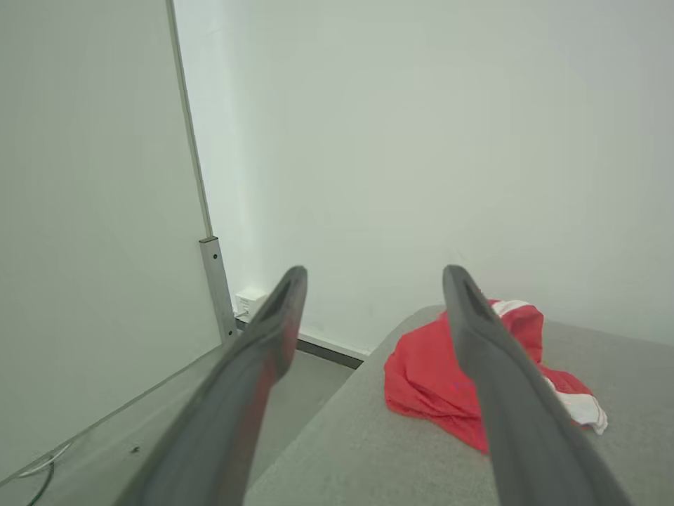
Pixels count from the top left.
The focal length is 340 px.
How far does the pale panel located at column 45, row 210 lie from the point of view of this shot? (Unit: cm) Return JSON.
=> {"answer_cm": 61.5}
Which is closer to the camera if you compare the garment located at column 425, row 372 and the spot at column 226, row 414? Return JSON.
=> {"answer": "spot at column 226, row 414"}
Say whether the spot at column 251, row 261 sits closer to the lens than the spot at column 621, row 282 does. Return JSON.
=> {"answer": false}
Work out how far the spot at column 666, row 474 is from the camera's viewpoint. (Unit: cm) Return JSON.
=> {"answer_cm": 22.3}
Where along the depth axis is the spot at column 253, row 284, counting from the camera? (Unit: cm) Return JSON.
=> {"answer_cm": 103.9}
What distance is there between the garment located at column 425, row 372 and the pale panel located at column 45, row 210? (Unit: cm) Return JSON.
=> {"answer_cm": 67.9}
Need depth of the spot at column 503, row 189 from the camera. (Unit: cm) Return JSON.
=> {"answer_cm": 58.8}
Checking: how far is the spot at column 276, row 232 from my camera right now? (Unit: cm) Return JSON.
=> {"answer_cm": 92.7}
